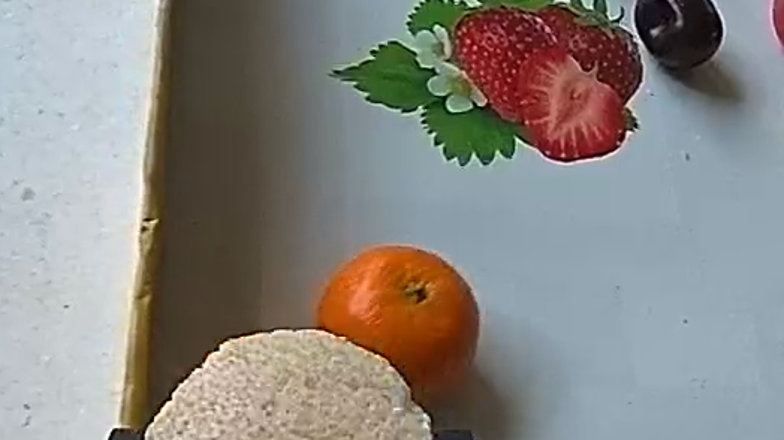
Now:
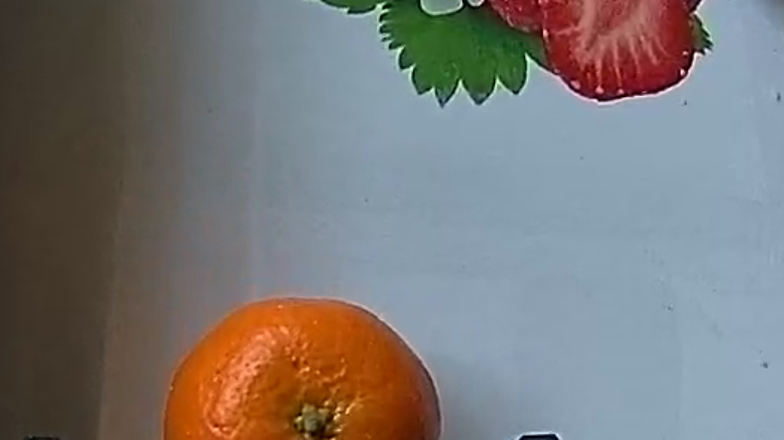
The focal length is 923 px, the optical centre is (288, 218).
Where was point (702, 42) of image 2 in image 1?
[631, 124]
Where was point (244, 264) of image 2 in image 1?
[346, 260]
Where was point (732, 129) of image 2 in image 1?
[653, 177]
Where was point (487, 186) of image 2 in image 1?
[493, 214]
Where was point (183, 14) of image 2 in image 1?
[298, 113]
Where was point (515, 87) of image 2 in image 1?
[508, 155]
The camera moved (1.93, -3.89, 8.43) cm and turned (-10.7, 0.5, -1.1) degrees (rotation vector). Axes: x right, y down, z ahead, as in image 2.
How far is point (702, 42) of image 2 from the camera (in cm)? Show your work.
In image 1: (631, 124)
Lens distortion: too large to triangulate
Depth by eye ≈ 16.3 cm
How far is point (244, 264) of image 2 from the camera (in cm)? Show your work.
In image 1: (346, 260)
Lens distortion: small
Corrected for the turn = (346, 260) rotated by (10.7, -0.5, 1.1) degrees = (339, 88)
Parallax in y = 88 - 264 = -176 px
Pixels from centre = 88 - 218 = -130 px
Depth = (focal length × move down - pixels from centre × move ahead) / parallax = (923 × (-3.89) - (-130) × 8.43) / (-176) = (-3590.47 - (-1095.9)) / (-176) = -2494.57 / (-176) = 14.2 cm
